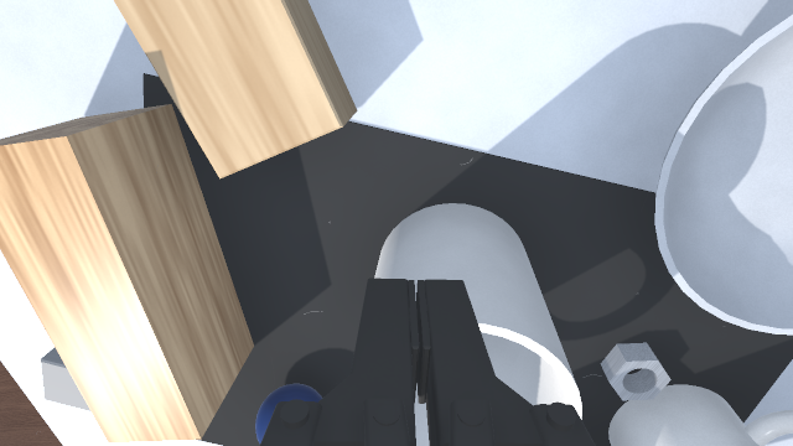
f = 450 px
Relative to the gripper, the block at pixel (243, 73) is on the left.
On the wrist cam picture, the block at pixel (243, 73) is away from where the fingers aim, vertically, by 4.2 cm up.
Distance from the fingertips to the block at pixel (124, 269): 11.5 cm.
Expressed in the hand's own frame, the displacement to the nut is 12.5 cm right, 11.4 cm down and 7.2 cm forward.
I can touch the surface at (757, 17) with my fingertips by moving 13.4 cm right, 5.8 cm up and 9.6 cm forward.
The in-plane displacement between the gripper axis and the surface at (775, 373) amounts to 19.4 cm right and 10.9 cm down.
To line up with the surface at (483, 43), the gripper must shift right.
